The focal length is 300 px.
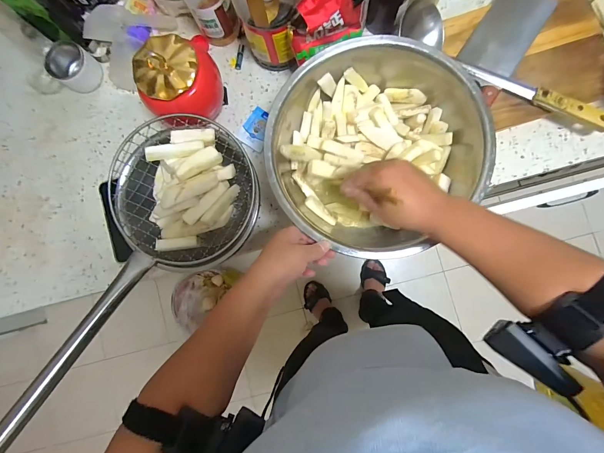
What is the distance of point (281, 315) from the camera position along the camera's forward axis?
1225 mm

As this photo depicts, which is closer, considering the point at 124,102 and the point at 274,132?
the point at 274,132

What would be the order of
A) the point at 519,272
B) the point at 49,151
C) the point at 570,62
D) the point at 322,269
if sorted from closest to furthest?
the point at 519,272
the point at 570,62
the point at 49,151
the point at 322,269

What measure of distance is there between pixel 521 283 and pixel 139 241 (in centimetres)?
47.4

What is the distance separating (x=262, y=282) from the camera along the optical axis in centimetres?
32.0

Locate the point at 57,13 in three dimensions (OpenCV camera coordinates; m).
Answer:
(-0.401, -0.349, 0.494)

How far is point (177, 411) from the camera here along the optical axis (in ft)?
0.853

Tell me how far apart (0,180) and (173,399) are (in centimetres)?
60.0

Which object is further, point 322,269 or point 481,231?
point 322,269

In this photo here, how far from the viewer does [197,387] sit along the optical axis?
0.275 metres

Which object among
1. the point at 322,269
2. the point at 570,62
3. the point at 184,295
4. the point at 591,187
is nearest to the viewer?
the point at 570,62

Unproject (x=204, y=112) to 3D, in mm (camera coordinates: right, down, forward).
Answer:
(-155, -180, 477)

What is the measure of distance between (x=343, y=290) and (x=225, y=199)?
93.3cm

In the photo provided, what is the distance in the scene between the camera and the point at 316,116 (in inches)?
18.30

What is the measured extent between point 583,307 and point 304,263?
0.805 feet

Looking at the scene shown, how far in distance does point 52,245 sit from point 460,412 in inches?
26.04

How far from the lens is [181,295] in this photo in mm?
1032

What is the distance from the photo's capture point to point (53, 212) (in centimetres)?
54.9

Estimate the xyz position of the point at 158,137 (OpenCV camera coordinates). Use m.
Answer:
(-0.216, -0.135, 0.455)

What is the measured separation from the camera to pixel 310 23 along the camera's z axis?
39.3 cm

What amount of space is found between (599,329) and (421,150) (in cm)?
28.8

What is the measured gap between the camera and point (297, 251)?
343 mm

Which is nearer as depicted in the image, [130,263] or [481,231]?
[481,231]
